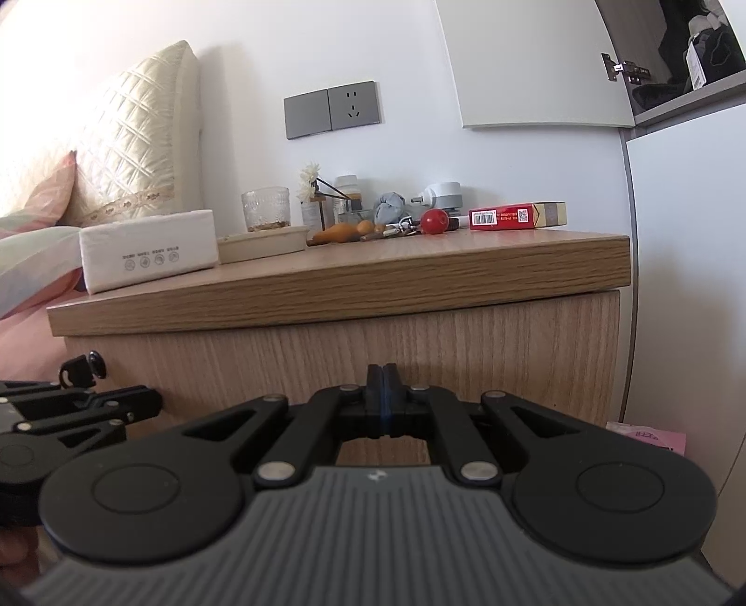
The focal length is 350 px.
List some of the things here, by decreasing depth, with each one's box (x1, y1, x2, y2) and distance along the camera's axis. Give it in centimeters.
- gray wall socket: [284, 90, 332, 139]; 57.7 cm
- gray wall socket: [327, 81, 380, 130]; 56.7 cm
- clear glass cup: [241, 186, 290, 232]; 49.5 cm
- pillow: [62, 41, 202, 227]; 48.6 cm
- red ball: [420, 208, 449, 235]; 37.8 cm
- beige tray: [217, 227, 309, 264]; 36.4 cm
- red box: [469, 202, 566, 230]; 27.0 cm
- white tissue pack: [80, 210, 218, 294]; 24.3 cm

